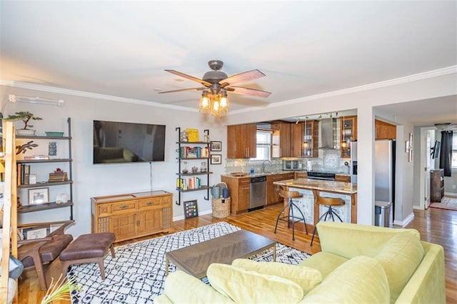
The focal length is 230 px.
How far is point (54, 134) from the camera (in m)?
3.594
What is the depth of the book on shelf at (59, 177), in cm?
364.5
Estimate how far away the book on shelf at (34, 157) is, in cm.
344.3
